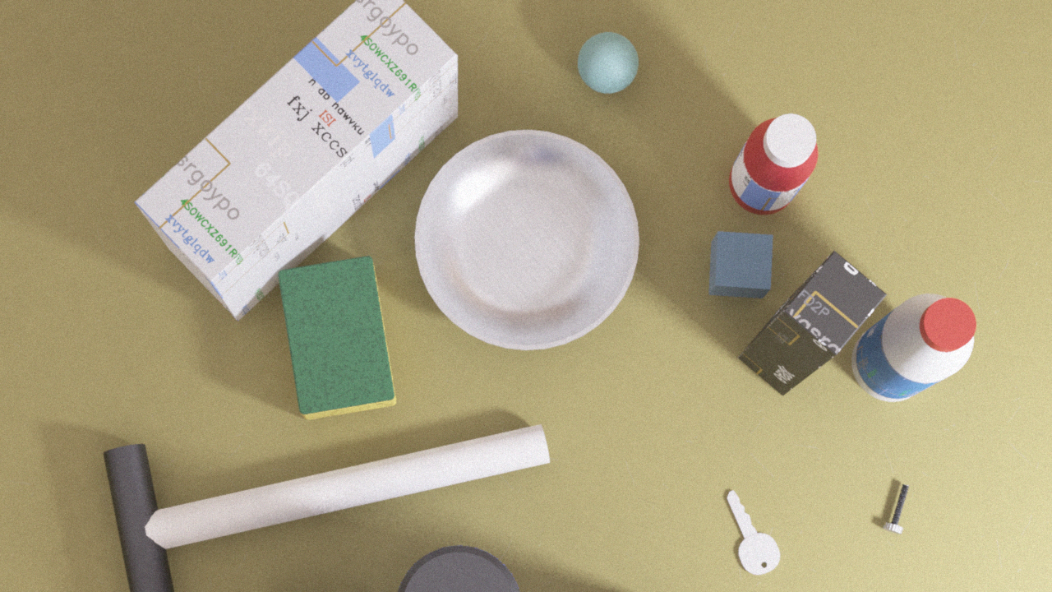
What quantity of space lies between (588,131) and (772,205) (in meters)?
0.132

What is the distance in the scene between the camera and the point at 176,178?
1193 millimetres

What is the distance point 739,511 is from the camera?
1.315m

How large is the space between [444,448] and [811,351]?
0.256m

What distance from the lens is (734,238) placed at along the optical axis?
131.1cm

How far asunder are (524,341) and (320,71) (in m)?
0.224

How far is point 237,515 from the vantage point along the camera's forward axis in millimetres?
1282

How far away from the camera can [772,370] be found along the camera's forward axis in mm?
1288

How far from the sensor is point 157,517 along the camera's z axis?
1.282 m

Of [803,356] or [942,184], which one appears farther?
[942,184]

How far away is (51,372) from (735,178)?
45.7 cm

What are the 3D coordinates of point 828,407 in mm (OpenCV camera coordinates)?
(196, 72, 1330)

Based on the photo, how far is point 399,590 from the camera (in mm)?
1196

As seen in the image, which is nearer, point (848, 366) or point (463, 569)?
point (463, 569)

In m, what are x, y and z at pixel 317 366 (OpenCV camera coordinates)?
(-0.130, 0.044, 1.287)

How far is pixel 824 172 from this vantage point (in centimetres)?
135.6

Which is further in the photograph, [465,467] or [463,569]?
[465,467]
